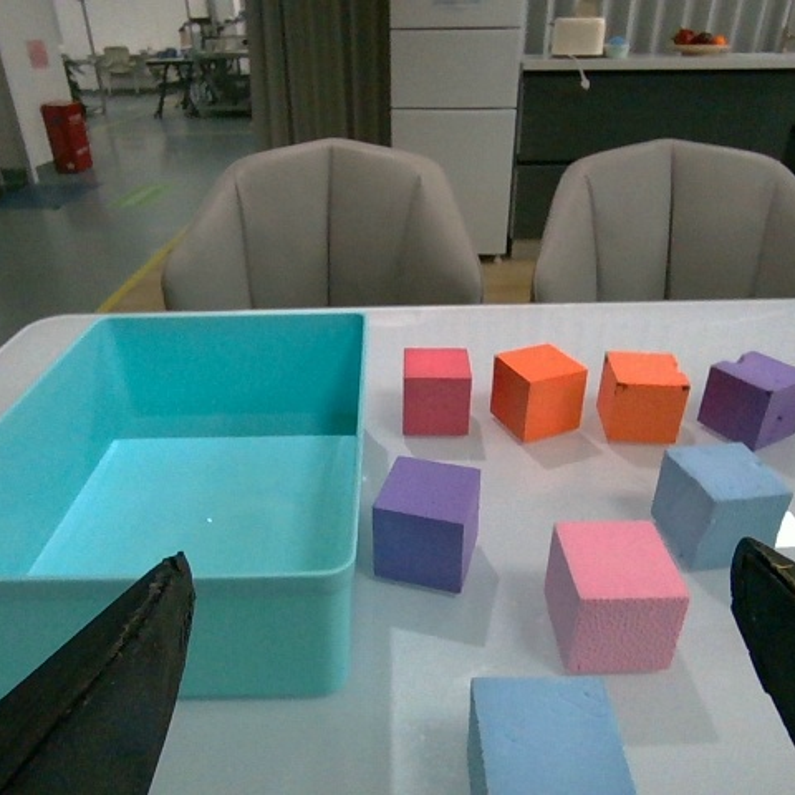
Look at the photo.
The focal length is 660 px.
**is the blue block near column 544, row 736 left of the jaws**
no

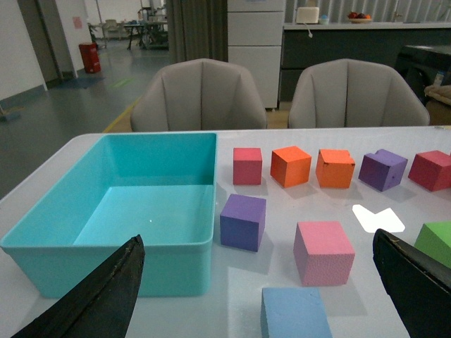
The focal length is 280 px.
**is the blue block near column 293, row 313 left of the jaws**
no

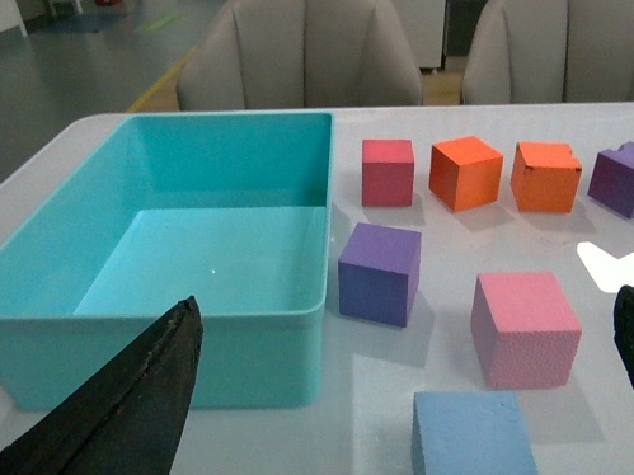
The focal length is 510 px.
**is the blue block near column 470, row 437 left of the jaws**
no

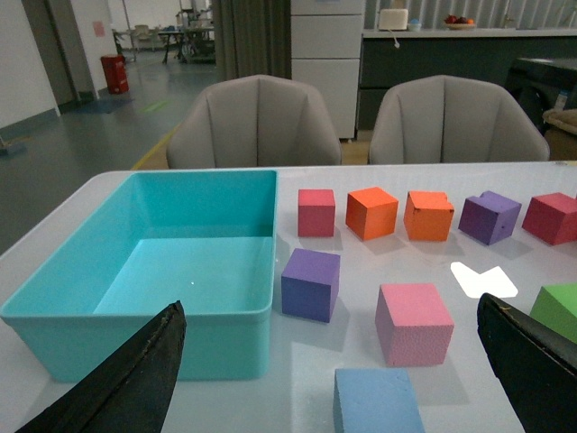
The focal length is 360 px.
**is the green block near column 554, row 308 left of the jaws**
no

